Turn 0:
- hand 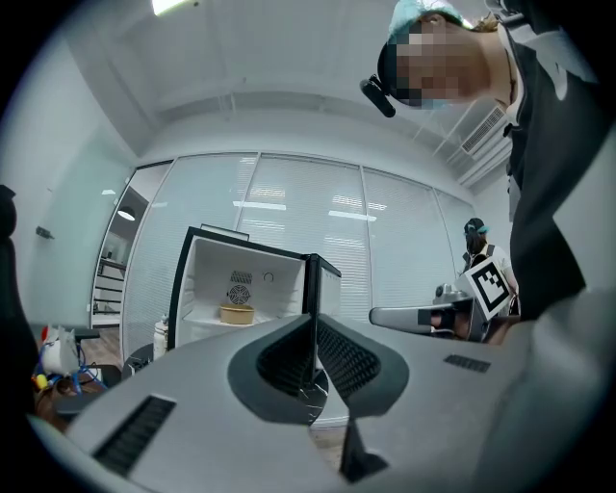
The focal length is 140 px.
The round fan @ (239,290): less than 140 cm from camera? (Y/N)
Y
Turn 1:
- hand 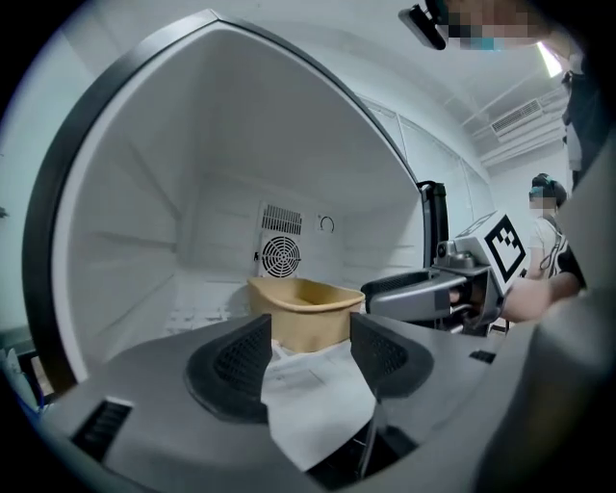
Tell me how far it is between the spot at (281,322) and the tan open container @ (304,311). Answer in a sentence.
In the real scene, the spot at (281,322) and the tan open container @ (304,311) are separated by 2.6 cm, point to point.
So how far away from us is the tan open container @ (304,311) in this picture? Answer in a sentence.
Along the camera's viewing axis, the tan open container @ (304,311) is 11.1 cm out.
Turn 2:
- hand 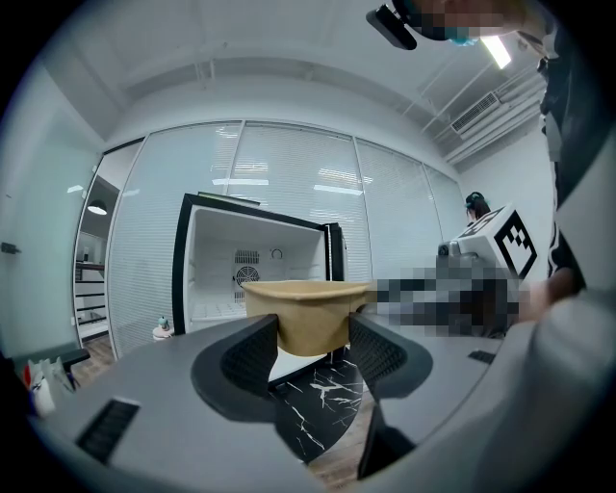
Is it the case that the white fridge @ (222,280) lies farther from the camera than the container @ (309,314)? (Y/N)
Y
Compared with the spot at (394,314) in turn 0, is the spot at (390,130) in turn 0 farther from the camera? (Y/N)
Y
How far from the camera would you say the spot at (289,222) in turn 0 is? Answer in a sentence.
Looking through the camera, the spot at (289,222) in turn 0 is about 113.4 cm away.
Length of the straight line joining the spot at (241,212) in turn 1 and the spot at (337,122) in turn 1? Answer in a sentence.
The spot at (241,212) in turn 1 and the spot at (337,122) in turn 1 are 20.1 cm apart.
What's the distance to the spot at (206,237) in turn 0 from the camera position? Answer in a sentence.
The camera sees the spot at (206,237) in turn 0 at a depth of 37.1 cm.
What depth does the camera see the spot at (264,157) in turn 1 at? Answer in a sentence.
The depth of the spot at (264,157) in turn 1 is 17.8 cm.
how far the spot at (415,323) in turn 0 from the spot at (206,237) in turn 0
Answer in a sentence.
A string stretched from the spot at (415,323) in turn 0 to the spot at (206,237) in turn 0 would measure 49.4 cm.
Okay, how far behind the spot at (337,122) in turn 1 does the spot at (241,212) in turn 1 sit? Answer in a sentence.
The difference in camera distance, the spot at (241,212) in turn 1 minus the spot at (337,122) in turn 1, is 11.5 cm.
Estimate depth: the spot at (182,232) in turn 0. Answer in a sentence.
The camera sees the spot at (182,232) in turn 0 at a depth of 99.7 cm.
